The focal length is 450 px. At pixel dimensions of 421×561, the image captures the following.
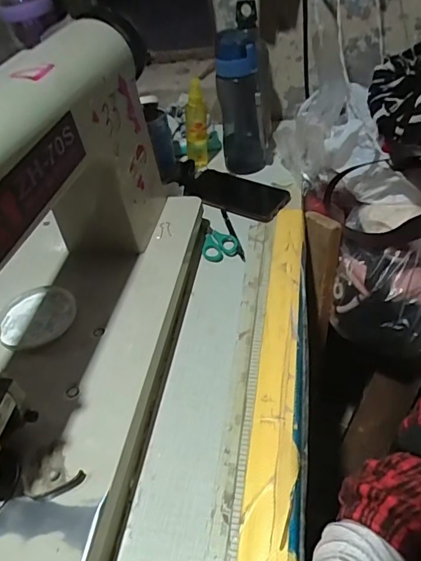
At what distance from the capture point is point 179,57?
106.4 centimetres

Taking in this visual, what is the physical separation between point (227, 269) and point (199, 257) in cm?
4.7

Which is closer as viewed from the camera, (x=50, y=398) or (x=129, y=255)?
(x=50, y=398)

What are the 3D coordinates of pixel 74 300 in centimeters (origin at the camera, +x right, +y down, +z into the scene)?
(-16.2, 2.4, 53.4)

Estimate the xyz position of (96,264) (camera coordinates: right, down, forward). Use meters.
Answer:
(-0.153, -0.022, 0.599)

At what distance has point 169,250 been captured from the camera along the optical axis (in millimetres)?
573

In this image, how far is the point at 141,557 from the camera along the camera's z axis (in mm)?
373

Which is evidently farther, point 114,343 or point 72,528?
point 114,343

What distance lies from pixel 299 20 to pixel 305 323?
1.893 feet

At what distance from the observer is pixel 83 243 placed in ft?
1.92

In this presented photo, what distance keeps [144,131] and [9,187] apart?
280 millimetres

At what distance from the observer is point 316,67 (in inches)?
32.14

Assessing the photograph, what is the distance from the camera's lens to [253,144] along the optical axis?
798mm

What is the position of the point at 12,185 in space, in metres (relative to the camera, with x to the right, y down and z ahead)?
(-0.149, -0.071, 0.336)

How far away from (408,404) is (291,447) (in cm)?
52.2

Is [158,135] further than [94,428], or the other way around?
[158,135]

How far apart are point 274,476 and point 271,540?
53 mm

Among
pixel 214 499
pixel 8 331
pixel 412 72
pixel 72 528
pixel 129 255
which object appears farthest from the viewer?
pixel 412 72

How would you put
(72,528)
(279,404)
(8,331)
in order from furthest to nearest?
(8,331) → (279,404) → (72,528)

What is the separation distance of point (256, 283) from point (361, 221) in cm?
25.4

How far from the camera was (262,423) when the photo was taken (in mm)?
445

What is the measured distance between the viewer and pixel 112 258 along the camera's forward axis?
0.59m

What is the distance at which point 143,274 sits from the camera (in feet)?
1.73
